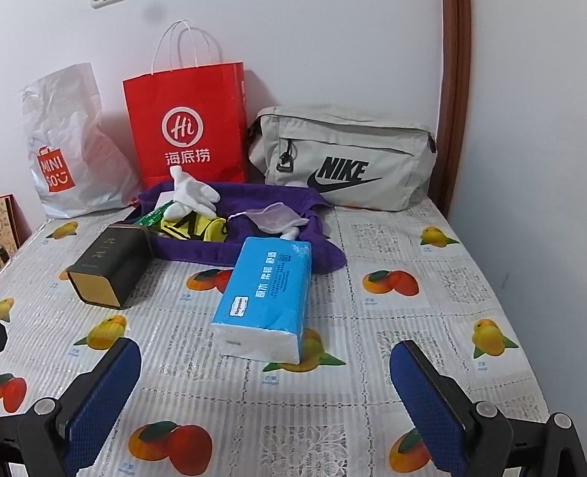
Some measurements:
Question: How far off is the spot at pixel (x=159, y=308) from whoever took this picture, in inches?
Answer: 14.9in

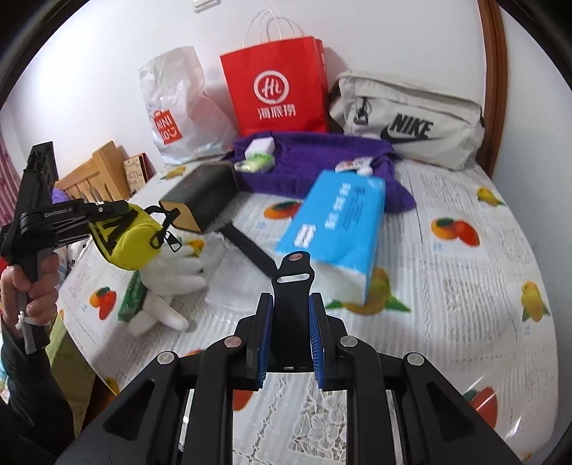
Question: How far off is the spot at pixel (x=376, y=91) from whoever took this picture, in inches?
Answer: 13.7in

